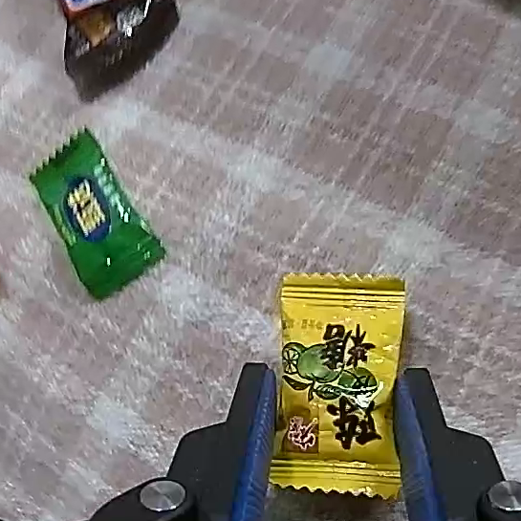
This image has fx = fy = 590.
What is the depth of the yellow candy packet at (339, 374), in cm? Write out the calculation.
Physical span ≈ 4.6 cm
Endpoints: (334, 492), (344, 274)
Span in pixels = sqrt((344 - 334)^2 + (492 - 274)^2) = 218 px
Distance = focal length * physical span / span in pixels = 590 * 4.6 / 218 = 12.4 cm
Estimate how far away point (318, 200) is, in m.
0.154
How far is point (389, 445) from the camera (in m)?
0.115
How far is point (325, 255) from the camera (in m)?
0.149
